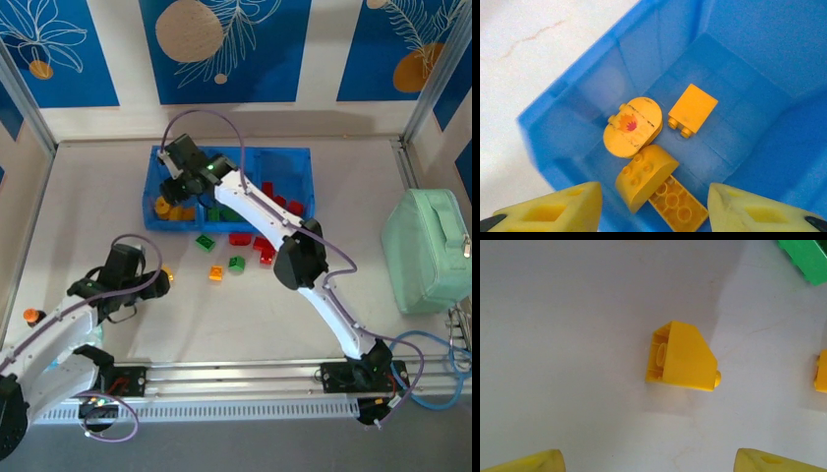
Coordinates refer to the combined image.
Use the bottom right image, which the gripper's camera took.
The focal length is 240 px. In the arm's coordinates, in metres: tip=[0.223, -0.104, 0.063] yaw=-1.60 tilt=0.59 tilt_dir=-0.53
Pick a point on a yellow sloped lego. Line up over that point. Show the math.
Yellow sloped lego: at (684, 356)
Spot straight below the gripper: (623, 437)
Gap right in the picture: about 0.025 m
Gap up in the picture: about 0.044 m
Picture right, in the arm's axes = (cos(yaw), sin(yaw)) = (cos(-1.60), sin(-1.60)) = (-0.029, -1.000)
Picture up, in the arm's axes = (-sin(yaw), cos(yaw)) = (1.000, -0.029)
Move = gap right * picture right + gap up * picture up = 0.025 * (-0.029, -1.000) + 0.044 * (1.000, -0.029) = (0.043, -0.026) m
New position = tip + move = (0.223, -0.104) + (0.043, -0.026) = (0.266, -0.130) m
Length of the move = sqrt(0.043^2 + (-0.026)^2) = 0.050 m
Lined up already (within 0.02 m)? 0.050 >= 0.02, so no
